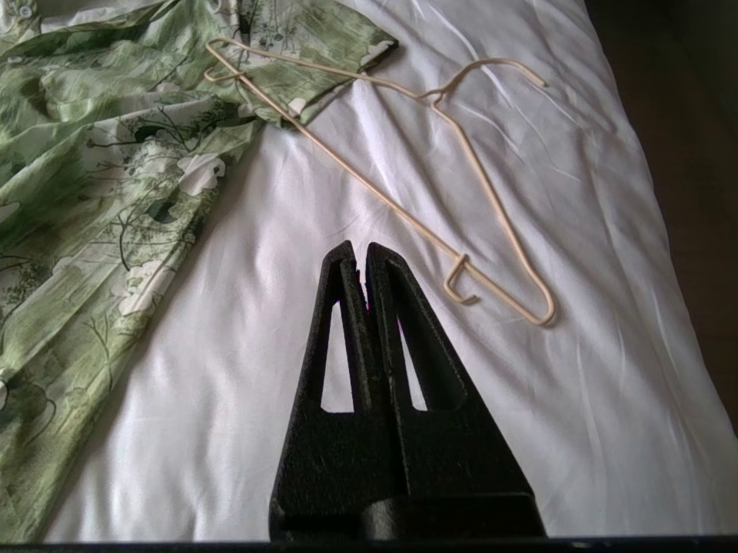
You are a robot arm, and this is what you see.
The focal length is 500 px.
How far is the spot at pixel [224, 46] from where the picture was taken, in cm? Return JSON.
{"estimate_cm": 48}
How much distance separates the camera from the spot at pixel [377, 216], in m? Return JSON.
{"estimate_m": 0.37}
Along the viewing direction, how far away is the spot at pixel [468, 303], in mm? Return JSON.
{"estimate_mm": 333}
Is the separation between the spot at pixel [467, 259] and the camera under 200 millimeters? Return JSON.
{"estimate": false}
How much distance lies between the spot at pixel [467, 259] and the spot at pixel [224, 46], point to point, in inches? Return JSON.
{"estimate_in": 13}
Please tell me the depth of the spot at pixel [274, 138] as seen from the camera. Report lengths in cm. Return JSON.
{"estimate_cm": 42}
